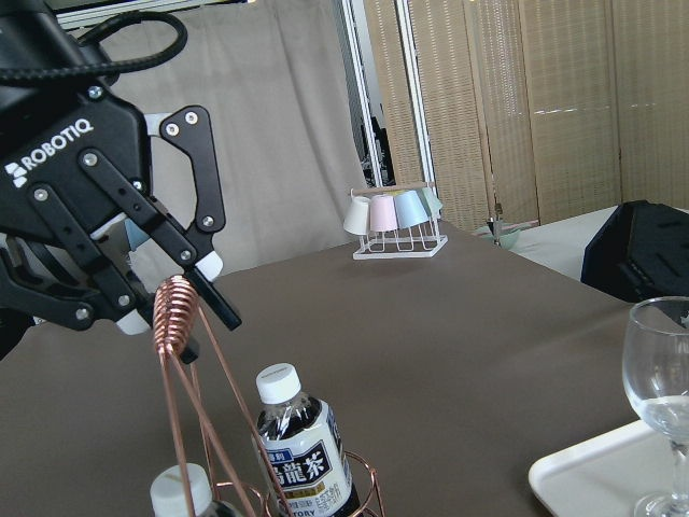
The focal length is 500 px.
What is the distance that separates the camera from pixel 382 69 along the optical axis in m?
1.980

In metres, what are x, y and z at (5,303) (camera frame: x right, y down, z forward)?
(-0.152, 0.021, 0.223)

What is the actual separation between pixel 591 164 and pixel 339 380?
1.973 metres

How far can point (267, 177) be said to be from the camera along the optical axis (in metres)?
2.041

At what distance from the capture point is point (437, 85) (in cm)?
190.5

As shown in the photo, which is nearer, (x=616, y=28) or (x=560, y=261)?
(x=560, y=261)

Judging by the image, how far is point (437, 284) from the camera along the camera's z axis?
41.40 inches

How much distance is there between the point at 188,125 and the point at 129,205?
0.045 m

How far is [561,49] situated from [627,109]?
41.5cm

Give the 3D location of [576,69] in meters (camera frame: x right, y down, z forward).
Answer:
(0.999, -0.812, 2.154)

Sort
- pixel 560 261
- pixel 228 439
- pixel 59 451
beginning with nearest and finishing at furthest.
pixel 228 439, pixel 59 451, pixel 560 261

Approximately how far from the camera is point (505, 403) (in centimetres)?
62.7

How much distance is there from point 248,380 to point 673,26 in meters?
2.376

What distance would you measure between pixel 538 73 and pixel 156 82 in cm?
157.3

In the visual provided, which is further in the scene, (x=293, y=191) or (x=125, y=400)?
(x=293, y=191)

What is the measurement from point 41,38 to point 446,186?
1.888 m

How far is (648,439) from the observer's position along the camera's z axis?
1.697 ft

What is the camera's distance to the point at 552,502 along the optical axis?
0.469m

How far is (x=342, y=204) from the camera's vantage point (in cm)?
208.7

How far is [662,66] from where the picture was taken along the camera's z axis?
2178 mm

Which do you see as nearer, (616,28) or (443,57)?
(443,57)

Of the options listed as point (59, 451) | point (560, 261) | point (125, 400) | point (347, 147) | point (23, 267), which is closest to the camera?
point (23, 267)

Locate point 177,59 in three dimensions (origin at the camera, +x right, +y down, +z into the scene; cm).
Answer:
(-64.0, -74.8, 188.8)
